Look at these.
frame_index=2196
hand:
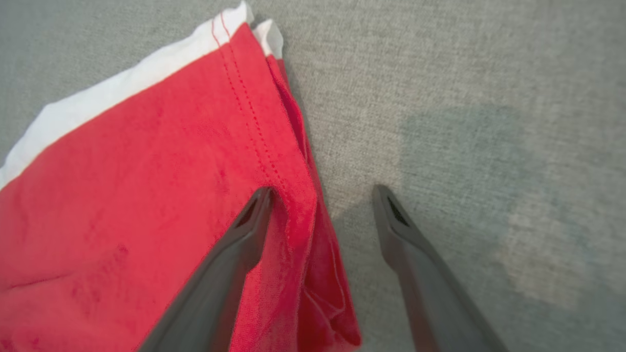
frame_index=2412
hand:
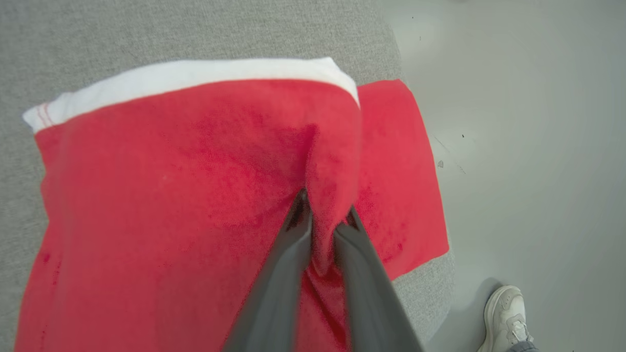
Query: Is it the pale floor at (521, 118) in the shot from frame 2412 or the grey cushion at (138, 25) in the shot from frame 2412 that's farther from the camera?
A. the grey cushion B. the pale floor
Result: B
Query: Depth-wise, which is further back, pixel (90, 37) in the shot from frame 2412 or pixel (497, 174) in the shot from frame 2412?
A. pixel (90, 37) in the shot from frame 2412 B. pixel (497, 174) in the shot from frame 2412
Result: B
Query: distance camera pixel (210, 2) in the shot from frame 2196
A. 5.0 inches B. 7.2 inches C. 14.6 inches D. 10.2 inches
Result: A
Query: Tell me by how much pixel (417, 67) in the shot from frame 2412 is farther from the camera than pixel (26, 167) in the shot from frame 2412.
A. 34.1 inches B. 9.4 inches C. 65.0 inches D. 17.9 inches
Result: D
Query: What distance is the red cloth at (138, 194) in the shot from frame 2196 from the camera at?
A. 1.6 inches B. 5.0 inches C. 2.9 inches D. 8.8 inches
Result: B
